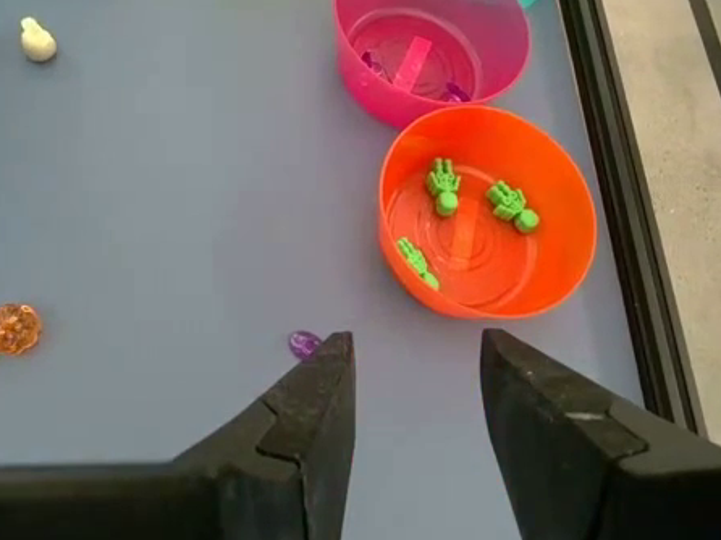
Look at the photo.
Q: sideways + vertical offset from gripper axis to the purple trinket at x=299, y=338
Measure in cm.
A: left: 4.4; down: 7.0
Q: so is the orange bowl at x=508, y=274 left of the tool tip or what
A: Nope
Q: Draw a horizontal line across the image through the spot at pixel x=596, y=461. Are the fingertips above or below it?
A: Above
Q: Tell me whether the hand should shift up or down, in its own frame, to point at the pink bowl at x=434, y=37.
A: up
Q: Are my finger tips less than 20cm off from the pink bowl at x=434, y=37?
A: Nope
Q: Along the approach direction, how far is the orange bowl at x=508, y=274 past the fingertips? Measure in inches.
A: 7.4
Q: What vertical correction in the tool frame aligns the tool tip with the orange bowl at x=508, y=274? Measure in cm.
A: down: 5.2
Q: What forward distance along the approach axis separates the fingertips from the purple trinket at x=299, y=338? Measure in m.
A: 0.143
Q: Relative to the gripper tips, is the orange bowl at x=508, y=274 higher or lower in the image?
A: Higher
